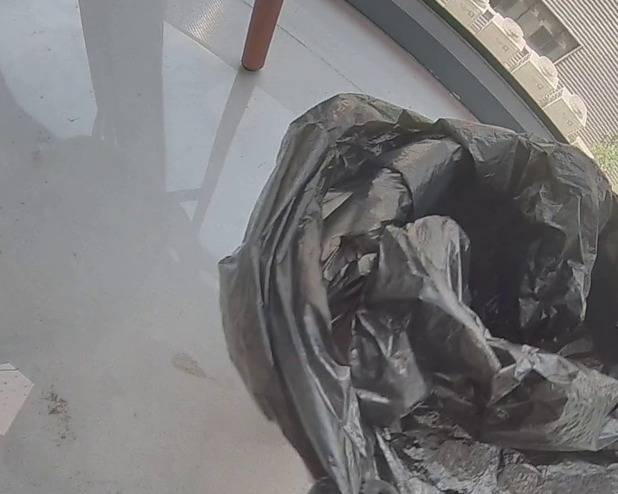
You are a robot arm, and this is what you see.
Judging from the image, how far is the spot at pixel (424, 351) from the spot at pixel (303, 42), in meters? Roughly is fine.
0.48
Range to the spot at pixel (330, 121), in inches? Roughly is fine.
5
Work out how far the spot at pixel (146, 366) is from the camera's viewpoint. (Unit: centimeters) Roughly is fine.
30
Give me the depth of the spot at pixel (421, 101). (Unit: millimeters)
515
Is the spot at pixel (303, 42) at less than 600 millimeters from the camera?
Yes.
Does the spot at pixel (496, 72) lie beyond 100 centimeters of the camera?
No.
